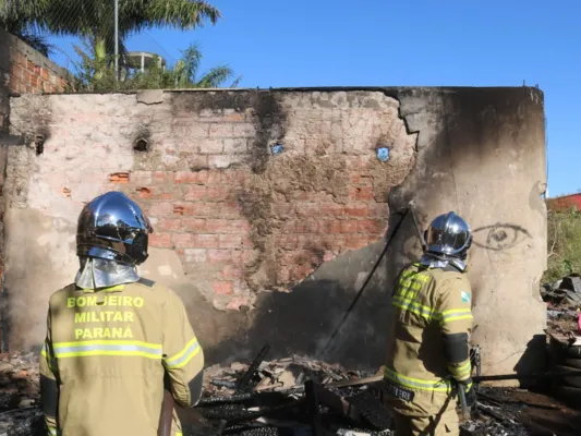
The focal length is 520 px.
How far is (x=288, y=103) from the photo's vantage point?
5.81 meters

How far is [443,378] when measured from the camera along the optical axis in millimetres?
3145

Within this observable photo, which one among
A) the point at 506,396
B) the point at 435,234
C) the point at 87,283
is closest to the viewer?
the point at 87,283

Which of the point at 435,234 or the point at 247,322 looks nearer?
the point at 435,234

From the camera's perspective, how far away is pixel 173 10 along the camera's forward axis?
1629 centimetres

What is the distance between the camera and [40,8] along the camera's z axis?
15638 mm

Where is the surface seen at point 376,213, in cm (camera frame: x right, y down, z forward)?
(95, -6, 578)

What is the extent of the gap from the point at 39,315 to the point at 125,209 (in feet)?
14.4

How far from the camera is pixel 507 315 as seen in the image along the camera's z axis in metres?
5.75

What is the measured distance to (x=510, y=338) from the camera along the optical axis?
575 cm

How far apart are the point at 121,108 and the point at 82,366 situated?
4.32 meters

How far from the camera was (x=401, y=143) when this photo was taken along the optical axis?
18.9 feet

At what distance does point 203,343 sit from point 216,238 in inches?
47.9

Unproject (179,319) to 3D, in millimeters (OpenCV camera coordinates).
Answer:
(-476, 435, 2206)

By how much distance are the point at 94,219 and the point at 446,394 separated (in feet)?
7.37

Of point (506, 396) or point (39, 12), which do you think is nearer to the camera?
point (506, 396)

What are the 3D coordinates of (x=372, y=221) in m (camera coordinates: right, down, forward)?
(0.90, 0.04, 5.77)

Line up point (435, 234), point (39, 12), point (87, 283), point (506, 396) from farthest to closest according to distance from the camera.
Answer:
1. point (39, 12)
2. point (506, 396)
3. point (435, 234)
4. point (87, 283)

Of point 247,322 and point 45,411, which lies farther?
point 247,322

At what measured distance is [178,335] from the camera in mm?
2182

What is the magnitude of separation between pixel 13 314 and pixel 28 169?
1.69 metres

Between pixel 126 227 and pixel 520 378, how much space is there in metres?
5.09

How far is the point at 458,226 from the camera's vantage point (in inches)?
137
